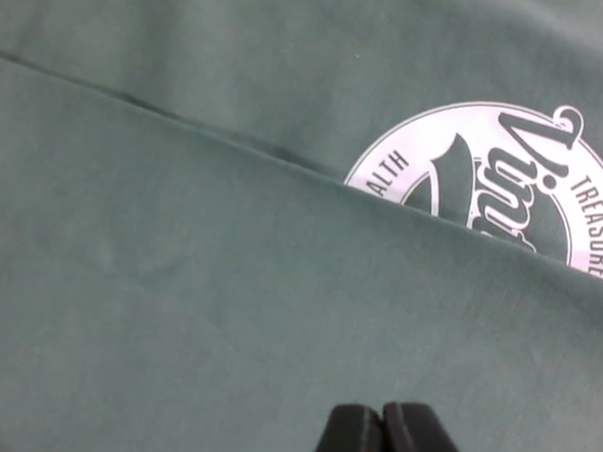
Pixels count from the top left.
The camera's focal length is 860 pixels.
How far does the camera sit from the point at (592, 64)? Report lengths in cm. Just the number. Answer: 24.4
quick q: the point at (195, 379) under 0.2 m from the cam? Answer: No.
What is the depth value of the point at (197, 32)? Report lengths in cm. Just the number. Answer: 25.9
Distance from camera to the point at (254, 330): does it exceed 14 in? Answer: No.
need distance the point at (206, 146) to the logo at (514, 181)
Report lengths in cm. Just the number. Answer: 8.8
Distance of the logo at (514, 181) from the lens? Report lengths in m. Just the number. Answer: 0.239
